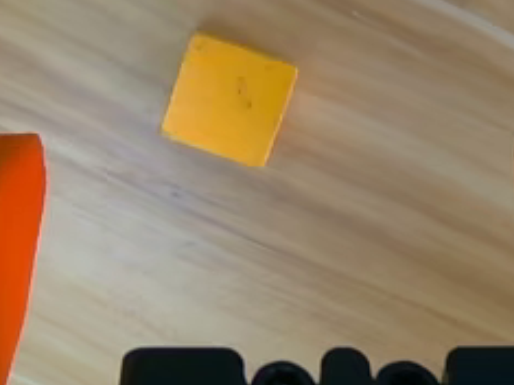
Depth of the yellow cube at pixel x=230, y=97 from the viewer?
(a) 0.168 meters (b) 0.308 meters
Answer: (b) 0.308 meters
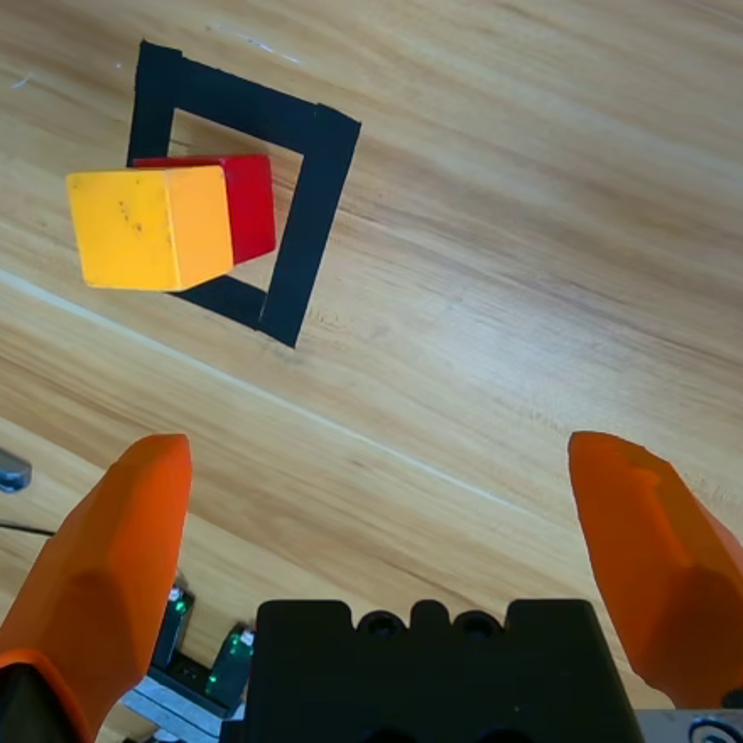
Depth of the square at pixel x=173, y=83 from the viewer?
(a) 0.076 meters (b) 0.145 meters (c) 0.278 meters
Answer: (c) 0.278 meters
